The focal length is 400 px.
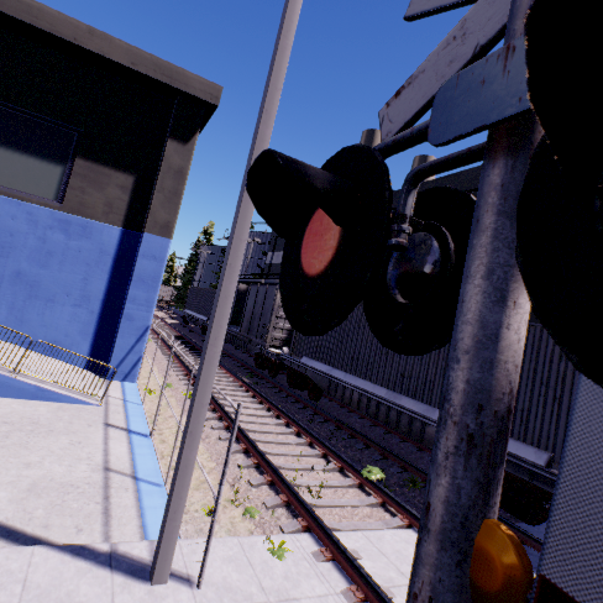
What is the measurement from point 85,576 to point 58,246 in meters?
11.0

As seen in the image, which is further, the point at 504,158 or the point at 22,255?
the point at 22,255

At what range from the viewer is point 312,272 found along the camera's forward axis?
1.54 m

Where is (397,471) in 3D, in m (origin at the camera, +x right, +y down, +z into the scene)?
(2.40, 4.23, 10.22)

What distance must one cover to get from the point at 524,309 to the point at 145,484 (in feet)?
23.9

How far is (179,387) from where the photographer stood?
1418 cm

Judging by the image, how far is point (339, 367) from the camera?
46.7 ft

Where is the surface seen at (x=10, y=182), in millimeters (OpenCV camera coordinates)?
(-9078, -3733, 12014)

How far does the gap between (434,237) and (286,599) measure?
191 inches

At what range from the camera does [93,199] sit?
1294cm

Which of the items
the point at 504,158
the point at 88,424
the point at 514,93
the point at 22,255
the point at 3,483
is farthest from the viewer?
the point at 22,255

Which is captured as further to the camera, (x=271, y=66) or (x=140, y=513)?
(x=140, y=513)

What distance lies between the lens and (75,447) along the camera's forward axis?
7614 mm

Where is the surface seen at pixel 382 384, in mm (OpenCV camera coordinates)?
(2416, 2469, 12041)

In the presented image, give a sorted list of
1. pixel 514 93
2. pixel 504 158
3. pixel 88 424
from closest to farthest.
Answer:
pixel 514 93, pixel 504 158, pixel 88 424

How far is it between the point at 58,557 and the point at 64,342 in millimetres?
9814

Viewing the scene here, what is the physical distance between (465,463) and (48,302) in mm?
14376

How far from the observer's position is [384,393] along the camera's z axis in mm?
11651

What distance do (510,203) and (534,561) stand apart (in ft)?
27.3

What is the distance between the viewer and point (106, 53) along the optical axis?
1195cm

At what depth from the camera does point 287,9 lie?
4780 millimetres

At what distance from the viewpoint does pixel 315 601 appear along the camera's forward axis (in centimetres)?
484

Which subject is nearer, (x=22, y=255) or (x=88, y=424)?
(x=88, y=424)
